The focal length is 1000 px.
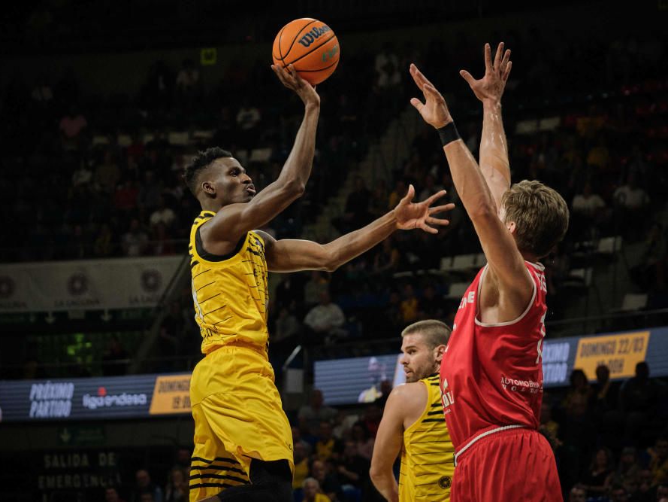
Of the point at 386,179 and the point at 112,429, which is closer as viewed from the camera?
the point at 112,429

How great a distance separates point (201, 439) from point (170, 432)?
38.2 feet

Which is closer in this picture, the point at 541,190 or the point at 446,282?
the point at 541,190

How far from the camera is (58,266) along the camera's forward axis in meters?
19.1

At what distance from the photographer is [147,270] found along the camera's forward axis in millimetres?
18782

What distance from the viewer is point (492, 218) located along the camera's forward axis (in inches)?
147

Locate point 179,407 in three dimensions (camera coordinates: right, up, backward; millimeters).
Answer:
(-2474, -2510, -16128)

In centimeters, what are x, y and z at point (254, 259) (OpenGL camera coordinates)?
(-43, -4, -542)

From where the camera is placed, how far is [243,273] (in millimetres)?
5288

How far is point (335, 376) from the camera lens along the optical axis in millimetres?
14993

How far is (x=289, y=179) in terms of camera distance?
5015 millimetres

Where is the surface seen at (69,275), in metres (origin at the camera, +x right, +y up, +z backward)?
(-5.01, -0.46, -19.07)

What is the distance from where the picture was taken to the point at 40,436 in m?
17.1

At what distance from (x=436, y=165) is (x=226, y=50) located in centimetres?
858

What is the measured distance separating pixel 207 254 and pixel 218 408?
823 mm

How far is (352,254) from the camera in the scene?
5804 mm

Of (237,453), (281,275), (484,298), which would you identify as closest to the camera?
(484,298)

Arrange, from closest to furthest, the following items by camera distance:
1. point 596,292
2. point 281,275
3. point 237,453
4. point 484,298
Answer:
point 484,298 → point 237,453 → point 596,292 → point 281,275

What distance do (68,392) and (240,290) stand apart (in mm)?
12534

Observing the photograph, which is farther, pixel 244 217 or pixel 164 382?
pixel 164 382

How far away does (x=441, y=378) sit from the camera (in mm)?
4237

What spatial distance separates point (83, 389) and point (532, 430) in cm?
1380

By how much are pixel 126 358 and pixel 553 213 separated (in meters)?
14.5
